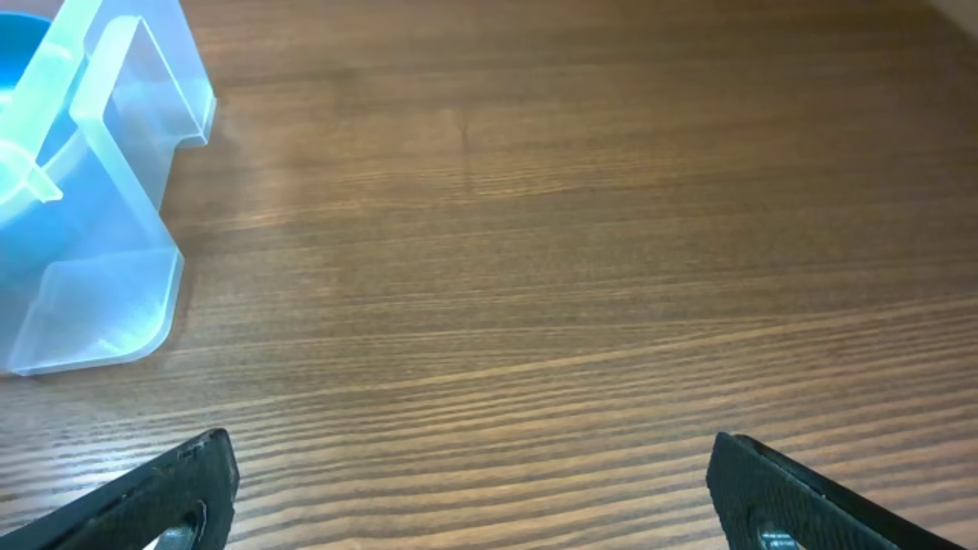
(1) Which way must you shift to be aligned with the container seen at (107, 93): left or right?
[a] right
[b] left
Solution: b
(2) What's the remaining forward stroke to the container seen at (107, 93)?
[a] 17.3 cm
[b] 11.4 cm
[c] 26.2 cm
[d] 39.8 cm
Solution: a
